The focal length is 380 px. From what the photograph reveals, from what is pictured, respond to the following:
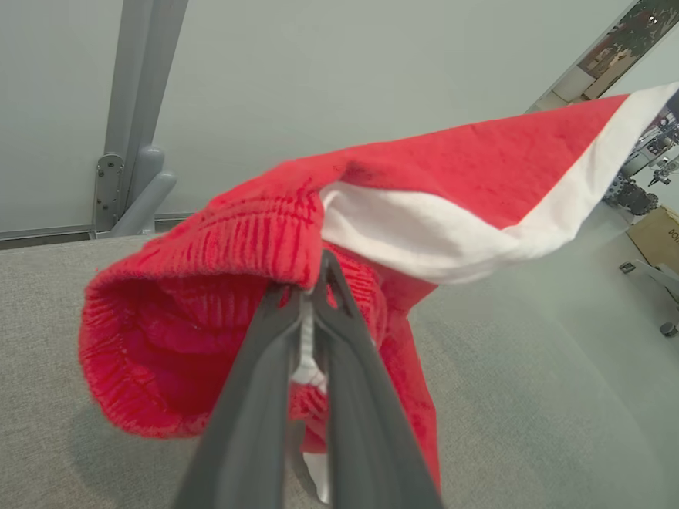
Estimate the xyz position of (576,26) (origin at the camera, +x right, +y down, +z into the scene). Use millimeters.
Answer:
(465, -448, 758)

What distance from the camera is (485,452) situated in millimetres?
358

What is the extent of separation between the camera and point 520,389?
0.444m

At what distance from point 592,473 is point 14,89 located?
74.0 centimetres

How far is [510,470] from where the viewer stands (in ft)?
1.185

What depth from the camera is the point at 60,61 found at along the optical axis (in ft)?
1.183

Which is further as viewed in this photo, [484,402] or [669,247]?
[669,247]

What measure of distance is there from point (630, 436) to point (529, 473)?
24.2 cm

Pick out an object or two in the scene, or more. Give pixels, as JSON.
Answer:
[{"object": "metal post", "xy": [140, 92]}, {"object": "garment", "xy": [457, 167]}]

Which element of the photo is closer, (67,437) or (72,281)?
(67,437)

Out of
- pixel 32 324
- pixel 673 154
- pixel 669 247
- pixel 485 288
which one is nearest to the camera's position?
pixel 32 324

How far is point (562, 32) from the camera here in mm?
752

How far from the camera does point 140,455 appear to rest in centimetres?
20.2

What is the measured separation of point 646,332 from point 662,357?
11.6 cm

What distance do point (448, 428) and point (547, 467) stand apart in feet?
0.416

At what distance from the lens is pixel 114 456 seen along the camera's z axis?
0.194 m

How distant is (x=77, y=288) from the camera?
0.788ft

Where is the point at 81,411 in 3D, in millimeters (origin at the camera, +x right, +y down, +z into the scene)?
(-146, 90, 198)
